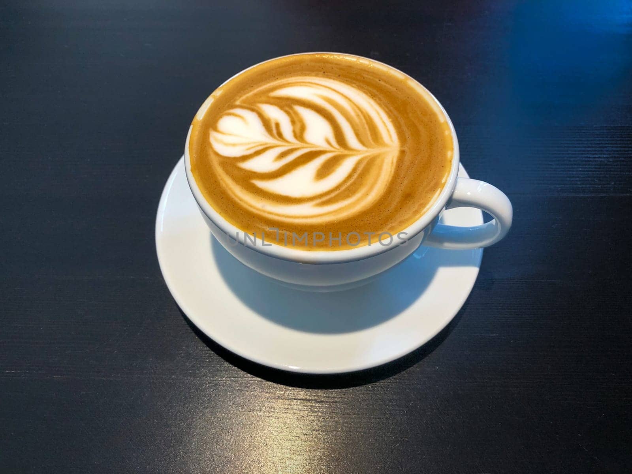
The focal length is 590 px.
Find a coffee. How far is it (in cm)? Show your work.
Position in the image: (321, 151)
Edge pixels: (188, 150), (452, 151)
Apparent size = √((452 - 188)² + (151 - 150)²) = 264 px
Actual size ≈ 10.9 cm
Distance = focal length × actual size / apparent size = 590 × 10.9 / 264 = 24.4 cm
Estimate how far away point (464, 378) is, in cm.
26.2
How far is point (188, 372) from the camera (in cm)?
26.5
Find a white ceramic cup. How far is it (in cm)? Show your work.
Position in the image: (366, 255)
Edge pixels: (225, 248), (510, 215)
Apparent size = √((510 - 225)² + (248 - 215)²) = 287 px
Actual size ≈ 11.2 cm
Distance = focal length × actual size / apparent size = 590 × 11.2 / 287 = 23.0 cm
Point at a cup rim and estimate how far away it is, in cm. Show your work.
Position in the image: (344, 252)
Edge pixels: (196, 201), (454, 189)
Apparent size = √((454 - 196)² + (201 - 189)²) = 258 px
Actual size ≈ 9.6 cm
Distance = focal length × actual size / apparent size = 590 × 9.6 / 258 = 22.0 cm
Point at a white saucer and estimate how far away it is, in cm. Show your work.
Position in the image: (305, 313)
Edge pixels: (163, 275), (454, 315)
Apparent size = √((454 - 163)² + (315 - 275)²) = 294 px
Actual size ≈ 12.9 cm
Distance = focal length × actual size / apparent size = 590 × 12.9 / 294 = 25.9 cm
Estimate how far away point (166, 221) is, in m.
0.284
